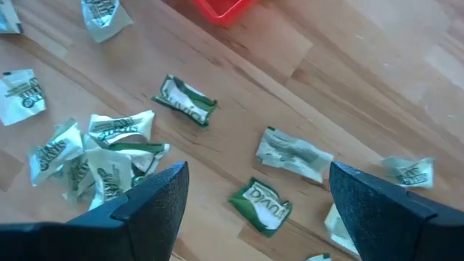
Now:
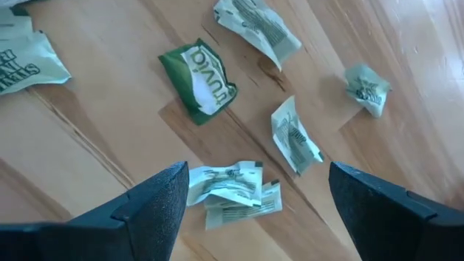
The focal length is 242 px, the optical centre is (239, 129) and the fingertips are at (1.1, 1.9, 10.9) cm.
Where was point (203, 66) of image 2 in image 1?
[260, 198]
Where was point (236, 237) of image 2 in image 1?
out of view
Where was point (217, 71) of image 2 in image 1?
[272, 198]
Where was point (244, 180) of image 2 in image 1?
out of view
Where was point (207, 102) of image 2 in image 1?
[271, 220]
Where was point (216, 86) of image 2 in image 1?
[274, 208]
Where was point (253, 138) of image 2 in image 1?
[315, 236]
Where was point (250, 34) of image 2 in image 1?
[288, 165]
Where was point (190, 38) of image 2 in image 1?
[247, 177]
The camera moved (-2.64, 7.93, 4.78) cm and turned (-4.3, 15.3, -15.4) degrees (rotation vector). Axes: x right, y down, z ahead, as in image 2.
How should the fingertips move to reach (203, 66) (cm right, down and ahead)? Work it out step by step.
Match in image 1: (260, 198)
Lens distortion: small
With the camera's turn undone = (260, 198) rotated by (4.3, -15.3, 15.4) degrees = (179, 175)
Parallax in y = 175 - 66 = 109 px
Pixels from centre = 175 - 129 = 46 px
Depth = (focal length * move down - pixels from centre * move ahead) / parallax = (242 * 7.93 - 46 * 4.78) / 109 = (1919.06 - 219.88) / 109 = 1699.18 / 109 = 15.6 cm
Right of the camera = (x - centre x) * depth / focal length = (203 - 239) * 15.6 / 242 = -2.3 cm
Down from the camera = (y - centre y) * depth / focal length = (66 - 129) * 15.6 / 242 = -4.1 cm
From the fingertips = (right, down, depth) - fingertips = (-2.3, -4.1, 15.6) - (1.1, 1.9, 10.9) = (-3.4, -6.0, 4.7) cm
Between the fingers? no
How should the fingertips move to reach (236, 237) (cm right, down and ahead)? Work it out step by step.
Match in image 1: out of view, so can't triangulate
Depth by eye: about 19.4 cm
Right of the camera = (x - centre x) * depth / focal length = (236 - 239) * 19.4 / 242 = -0.2 cm
Down from the camera = (y - centre y) * depth / focal length = (237 - 129) * 19.4 / 242 = 8.7 cm
From the fingertips = (right, down, depth) - fingertips = (-0.2, 8.7, 19.4) - (1.1, 1.9, 10.9) = (-1.3, 6.8, 8.5) cm
Between the fingers? no
